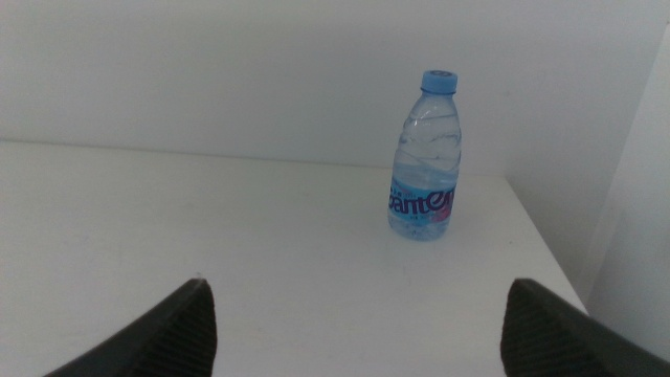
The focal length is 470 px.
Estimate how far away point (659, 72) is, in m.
0.555
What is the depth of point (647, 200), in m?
0.559
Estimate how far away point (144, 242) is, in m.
0.453
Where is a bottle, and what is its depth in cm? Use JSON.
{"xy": [426, 160], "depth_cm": 44.7}
